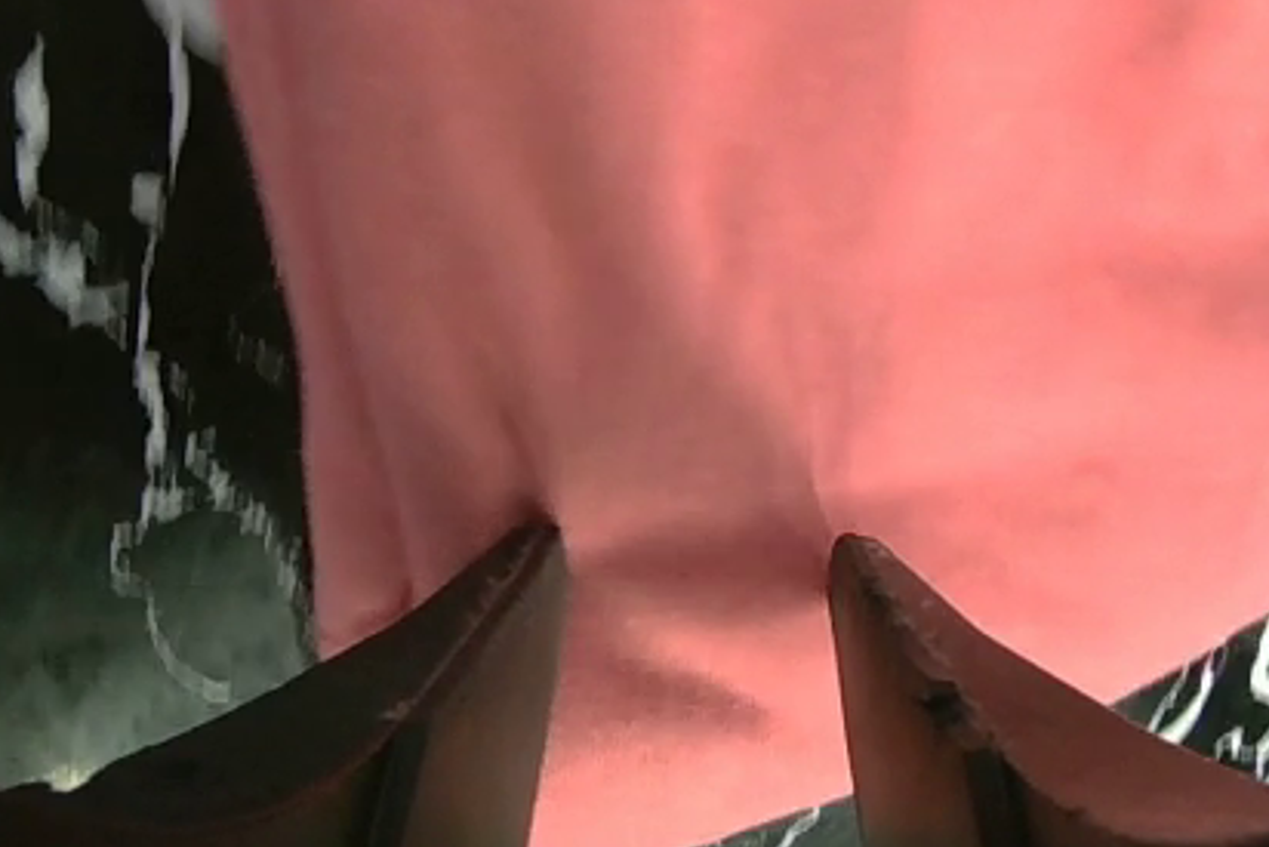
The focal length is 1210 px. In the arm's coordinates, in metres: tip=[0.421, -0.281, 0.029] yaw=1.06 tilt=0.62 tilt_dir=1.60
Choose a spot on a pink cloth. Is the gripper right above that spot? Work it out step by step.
Pink cloth: at (885, 93)
Where the gripper would land: (675, 544)
Error right in the image ≈ 0.027 m
Error up in the image ≈ 0.053 m
Image right, in the arm's axes = (cos(yaw), sin(yaw)) = (cos(1.06), sin(1.06)) = (0.489, 0.872)
Image up, in the arm's axes = (-sin(yaw), cos(yaw)) = (-0.872, 0.489)
Move = error right × image right + error up × image up = 0.027 × (0.489, 0.872) + 0.053 × (-0.872, 0.489) = (-0.033, 0.049) m
Target = tip + move = (0.421, -0.281) + (-0.033, 0.049) = (0.388, -0.232) m
Distance to move = √((-0.033)² + 0.049²) = 0.059 m
Lined up (within 0.02 m)? 0.059 ≥ 0.02, so no
